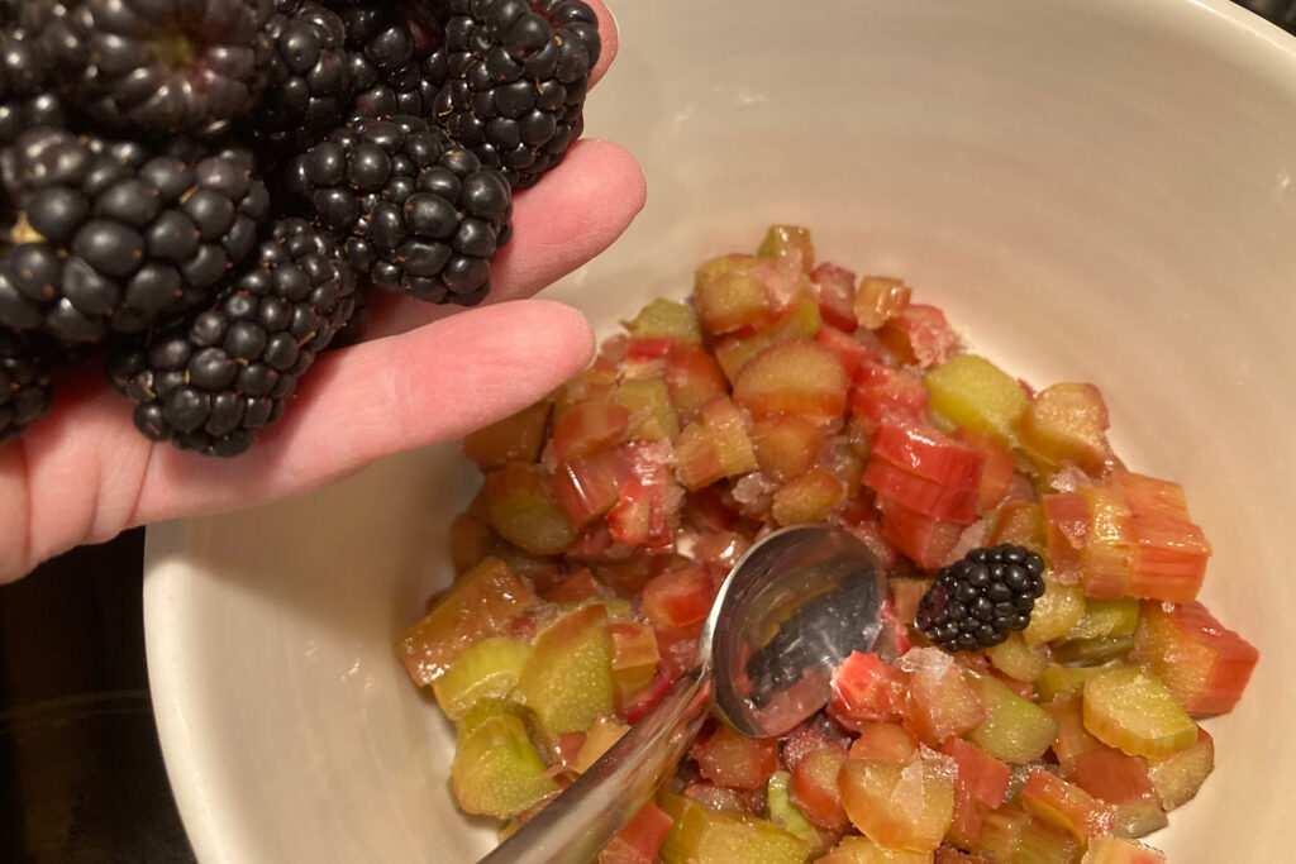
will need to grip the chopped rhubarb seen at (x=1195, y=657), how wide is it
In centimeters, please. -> I'd put it at 1.4 centimeters.
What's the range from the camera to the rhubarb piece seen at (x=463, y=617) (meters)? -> 0.210 meters.
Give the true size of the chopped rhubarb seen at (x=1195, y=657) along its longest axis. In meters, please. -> Looks like 0.021 meters.
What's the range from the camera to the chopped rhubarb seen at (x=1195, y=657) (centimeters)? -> It's roughly 20.5 centimeters from the lens.
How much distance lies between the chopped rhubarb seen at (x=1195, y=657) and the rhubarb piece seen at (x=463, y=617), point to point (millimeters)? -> ~122 millimeters
